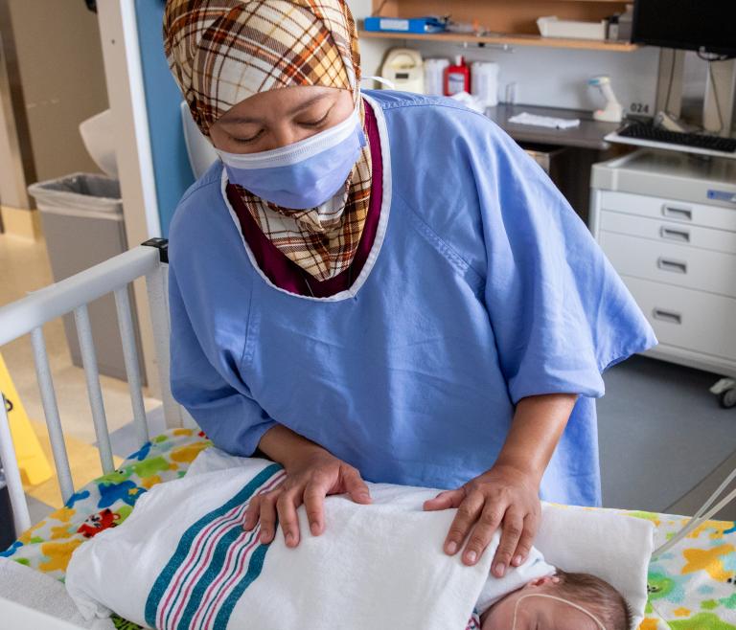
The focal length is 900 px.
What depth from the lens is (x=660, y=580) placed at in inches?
47.7

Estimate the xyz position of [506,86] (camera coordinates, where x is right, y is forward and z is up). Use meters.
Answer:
(0.60, 3.89, 0.98)

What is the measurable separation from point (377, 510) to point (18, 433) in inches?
76.7

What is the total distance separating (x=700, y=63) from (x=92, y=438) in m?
2.59

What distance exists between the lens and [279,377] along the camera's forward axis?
1234mm

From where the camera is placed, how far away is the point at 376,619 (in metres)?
1.04

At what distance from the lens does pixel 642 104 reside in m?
3.58

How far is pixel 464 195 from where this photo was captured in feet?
3.76

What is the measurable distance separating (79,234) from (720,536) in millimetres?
2606

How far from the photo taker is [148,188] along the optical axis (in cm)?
299

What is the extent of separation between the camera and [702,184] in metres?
2.97

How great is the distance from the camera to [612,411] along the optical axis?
10.3ft

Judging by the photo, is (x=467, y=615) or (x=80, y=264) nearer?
(x=467, y=615)

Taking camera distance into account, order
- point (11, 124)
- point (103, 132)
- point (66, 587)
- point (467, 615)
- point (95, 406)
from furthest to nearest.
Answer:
point (11, 124) → point (103, 132) → point (95, 406) → point (66, 587) → point (467, 615)

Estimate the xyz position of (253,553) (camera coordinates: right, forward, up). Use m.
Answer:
(-0.15, 1.15, -0.30)

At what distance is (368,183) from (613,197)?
7.27 feet

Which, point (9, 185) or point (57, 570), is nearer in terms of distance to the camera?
point (57, 570)

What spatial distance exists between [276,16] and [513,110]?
2.93 metres

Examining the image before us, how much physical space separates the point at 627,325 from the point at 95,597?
2.66 feet

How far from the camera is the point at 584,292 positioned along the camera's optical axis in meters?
1.24

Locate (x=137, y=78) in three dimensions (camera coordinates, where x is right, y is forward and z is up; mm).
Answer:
(-727, 2850, 749)

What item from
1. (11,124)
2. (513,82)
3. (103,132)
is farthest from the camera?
(11,124)

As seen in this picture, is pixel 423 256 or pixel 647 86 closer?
pixel 423 256
